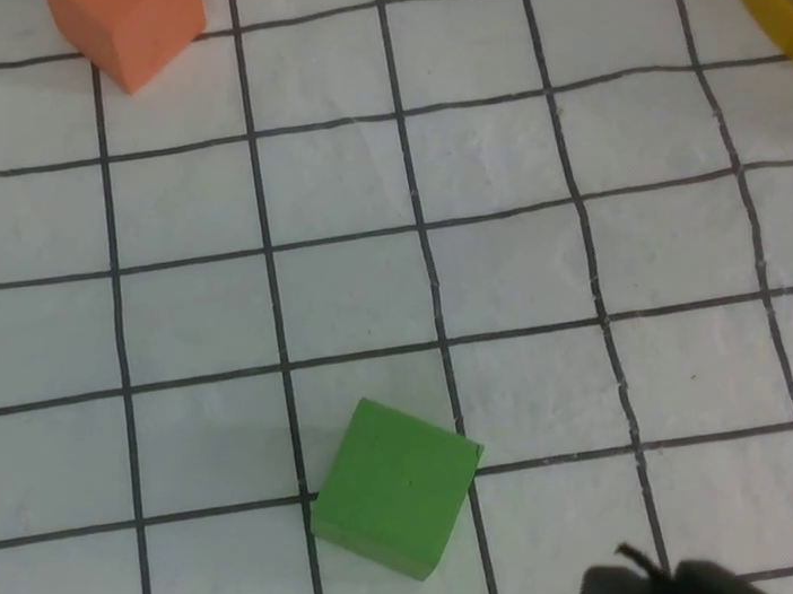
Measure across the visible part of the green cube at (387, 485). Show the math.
Actual size ~ 3.5 cm
Opposite edges: (332, 461), (458, 516)
Size in the image = sqrt((458 - 332)**2 + (516 - 461)**2) = 137 px
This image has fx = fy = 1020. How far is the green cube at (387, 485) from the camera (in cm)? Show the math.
Depth = focal length * actual size / size in the image = 1020 * 3.5 / 137 = 26.1 cm
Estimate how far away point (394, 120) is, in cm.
33.4
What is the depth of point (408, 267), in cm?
31.8
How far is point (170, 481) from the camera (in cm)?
29.8
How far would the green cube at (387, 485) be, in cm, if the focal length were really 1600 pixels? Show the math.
Depth = focal length * actual size / size in the image = 1600 * 3.5 / 137 = 40.9 cm
